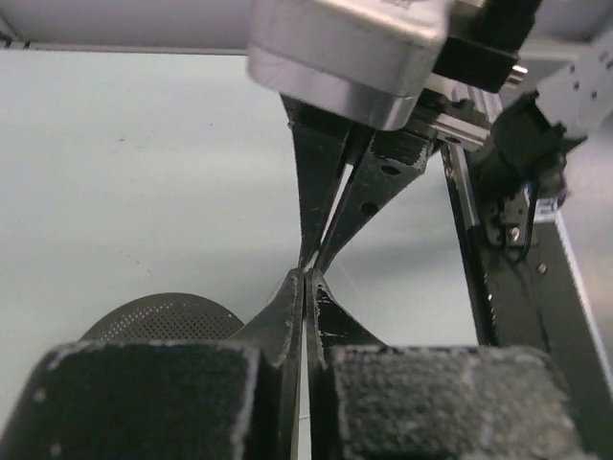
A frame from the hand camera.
Q: What's the camera's distance to the spot at (x=581, y=404)? Round it.
A: 42 cm
Q: Guess how far the spot at (x=370, y=287) is from the lens. Round it.
A: 46 cm
Q: Taking depth into account, what's the distance between the spot at (x=28, y=359) and the spot at (x=495, y=64)? Round it.
A: 51 cm
Q: camera-to-spot at (x=28, y=359) minus camera-to-spot at (x=401, y=43)? Round it.
A: 33 cm
Q: depth of the spot at (x=389, y=275)
Round it.
A: 47 cm
Q: How much distance separates the camera from the spot at (x=548, y=21)? Round it.
A: 64 cm
Q: Can you tell how far the spot at (x=495, y=64) is from the camera? Round it.
A: 8 cm
